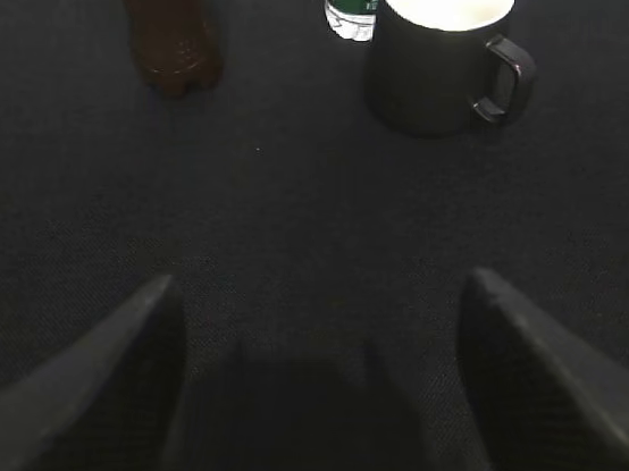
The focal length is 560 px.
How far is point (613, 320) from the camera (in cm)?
30.6
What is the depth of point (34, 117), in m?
0.395
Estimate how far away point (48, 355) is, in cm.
29.3
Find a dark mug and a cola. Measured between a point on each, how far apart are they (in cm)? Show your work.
Dark mug: pixel (435, 43), depth ≈ 33.6 cm
Cola: pixel (169, 16), depth ≈ 35.0 cm
Offset across the image ≈ 16.5 cm
Depth offset = 35.0 - 33.6 = 1.4 cm
Total distance = √(offset across the image² + depth offset²) = √(16.5² + 1.4²) = 16.6 cm
